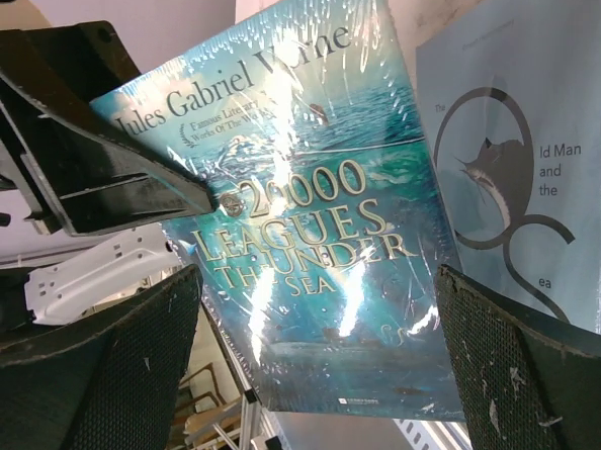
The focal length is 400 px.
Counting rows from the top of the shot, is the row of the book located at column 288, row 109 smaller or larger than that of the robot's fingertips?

Smaller.

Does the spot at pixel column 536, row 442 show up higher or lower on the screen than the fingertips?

Lower.

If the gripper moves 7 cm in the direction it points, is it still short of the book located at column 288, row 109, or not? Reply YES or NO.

NO.

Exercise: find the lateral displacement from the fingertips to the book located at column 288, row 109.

1 cm left.

